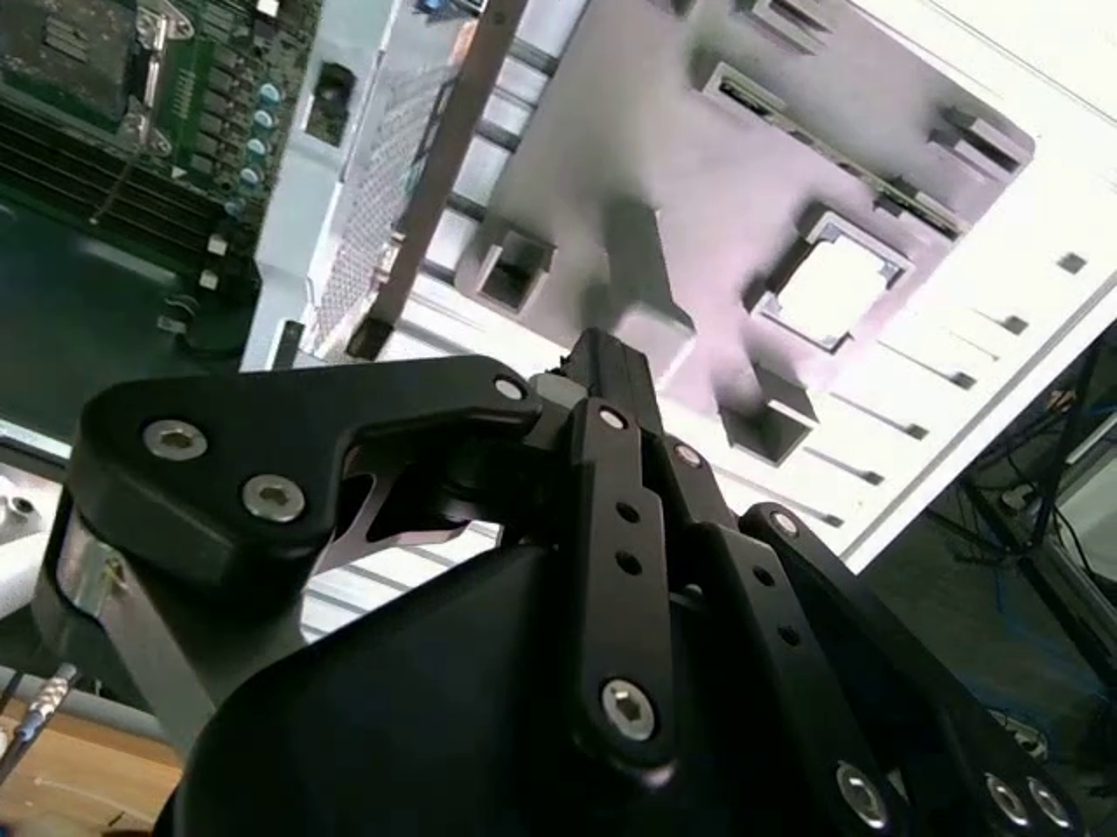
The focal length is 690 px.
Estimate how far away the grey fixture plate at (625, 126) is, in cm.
35.3
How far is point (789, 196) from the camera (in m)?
0.34
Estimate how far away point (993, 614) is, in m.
1.62
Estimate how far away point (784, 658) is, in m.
0.08
